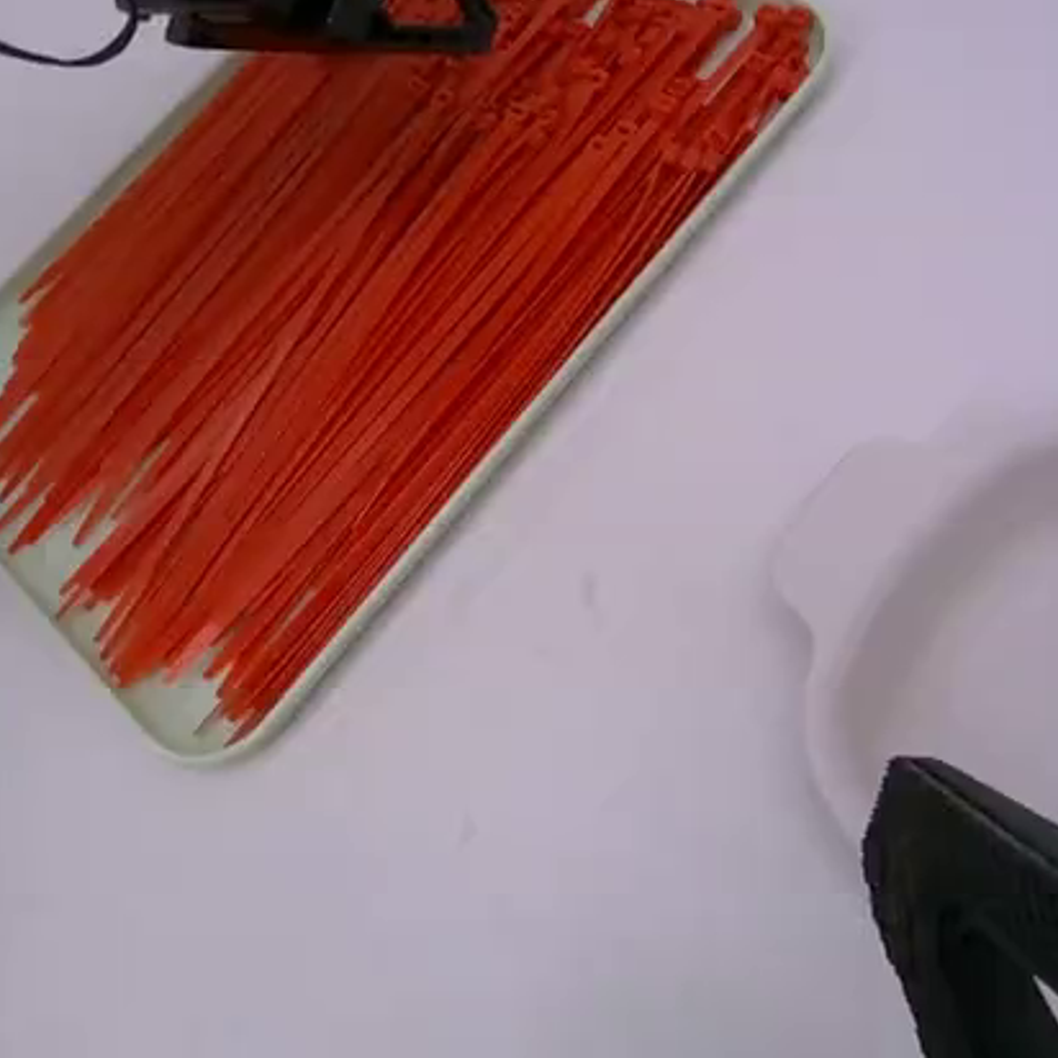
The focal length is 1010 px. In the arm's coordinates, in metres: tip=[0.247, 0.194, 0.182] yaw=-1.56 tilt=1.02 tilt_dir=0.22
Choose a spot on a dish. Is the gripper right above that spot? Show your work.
Dish: at (1005, 599)
Where the gripper would land: (660, 961)
Offset right in the image ≈ 0.109 m
Offset up in the image ≈ 0.089 m
Image right, in the arm's axes = (cos(yaw), sin(yaw)) = (cos(-1.56), sin(-1.56)) = (0.011, -1.000)
Image up, in the arm's axes = (-sin(yaw), cos(yaw)) = (1.000, 0.011)
Move = offset right · image right + offset up · image up = 0.109 · (0.011, -1.000) + 0.089 · (1.000, 0.011) = (0.090, -0.108) m
Goal = tip + move = (0.247, 0.194) + (0.090, -0.108) = (0.337, 0.086) m
Distance to move = √(0.090² + (-0.108)²) = 0.141 m
Lined up (within 0.02 m)? 0.141 ≥ 0.02, so no
